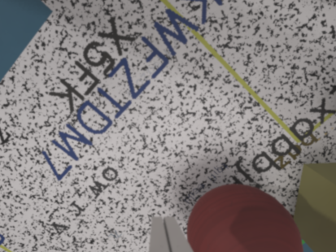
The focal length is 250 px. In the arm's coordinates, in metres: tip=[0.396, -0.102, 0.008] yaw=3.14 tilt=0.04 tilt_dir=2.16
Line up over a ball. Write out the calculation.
Ball: pixel (245, 242)
Going straight down, the gripper lands at: (147, 148)
Error right in the picture: about 0.047 m
Error up in the picture: about -0.030 m
Picture right, in the arm's axes = (cos(yaw), sin(yaw)) = (cos(3.14), sin(3.14)) = (-1.000, 0.002)
Picture up, in the arm's axes = (-sin(yaw), cos(yaw)) = (-0.002, -1.000)
Move = error right * picture right + error up * picture up = 0.047 * (-1.000, 0.002) + (-0.030) * (-0.002, -1.000) = (-0.047, 0.030) m
Goal = tip + move = (0.396, -0.102) + (-0.047, 0.030) = (0.349, -0.072) m
Length of the move = sqrt((-0.047)^2 + 0.030^2) = 0.056 m
Lined up before moving (within 0.02 m)? 0.056 >= 0.02, so no
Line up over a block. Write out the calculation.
Block: pixel (331, 214)
Going straight down, the gripper lands at: (147, 148)
Error right in the picture: about 0.114 m
Error up in the picture: about -0.035 m
Picture right, in the arm's axes = (cos(yaw), sin(yaw)) = (cos(3.14), sin(3.14)) = (-1.000, 0.002)
Picture up, in the arm's axes = (-sin(yaw), cos(yaw)) = (-0.002, -1.000)
Move = error right * picture right + error up * picture up = 0.114 * (-1.000, 0.002) + (-0.035) * (-0.002, -1.000) = (-0.114, 0.035) m
Goal = tip + move = (0.396, -0.102) + (-0.114, 0.035) = (0.282, -0.067) m
Length of the move = sqrt((-0.114)^2 + 0.035^2) = 0.119 m
Lined up before moving (within 0.02 m)? 0.119 >= 0.02, so no
